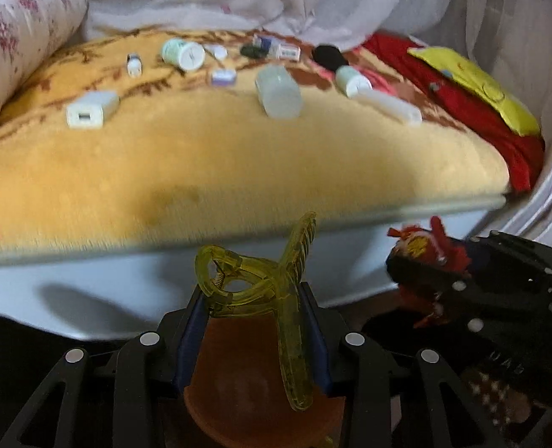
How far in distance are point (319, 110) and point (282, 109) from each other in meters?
0.057

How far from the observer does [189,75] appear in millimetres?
320

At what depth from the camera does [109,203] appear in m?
0.154

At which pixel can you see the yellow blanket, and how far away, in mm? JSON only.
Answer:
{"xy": [209, 165], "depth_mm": 179}

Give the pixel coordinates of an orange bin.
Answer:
(251, 430)

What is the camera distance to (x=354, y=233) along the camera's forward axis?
312mm

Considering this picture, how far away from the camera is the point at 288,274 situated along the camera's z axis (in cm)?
11.2

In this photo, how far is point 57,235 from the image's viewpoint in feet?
0.459

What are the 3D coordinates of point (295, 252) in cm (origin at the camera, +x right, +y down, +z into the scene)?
(0.9, 1.3, 12.4)

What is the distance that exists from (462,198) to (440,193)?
7.0cm

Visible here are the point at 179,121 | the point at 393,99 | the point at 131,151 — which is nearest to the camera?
the point at 131,151

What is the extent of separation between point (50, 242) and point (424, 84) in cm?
80.7

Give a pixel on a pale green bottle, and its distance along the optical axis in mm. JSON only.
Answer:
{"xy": [278, 91], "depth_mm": 207}

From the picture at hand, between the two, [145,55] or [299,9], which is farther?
[299,9]

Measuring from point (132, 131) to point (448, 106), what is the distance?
2.223 feet

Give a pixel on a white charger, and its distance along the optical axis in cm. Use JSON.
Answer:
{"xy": [91, 110], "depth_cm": 17.0}

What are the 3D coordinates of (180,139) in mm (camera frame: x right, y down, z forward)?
(-73, -66, 183)

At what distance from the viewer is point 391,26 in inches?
23.49

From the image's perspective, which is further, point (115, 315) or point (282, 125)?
point (115, 315)

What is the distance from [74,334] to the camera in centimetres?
37.5

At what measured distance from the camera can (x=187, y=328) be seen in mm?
79
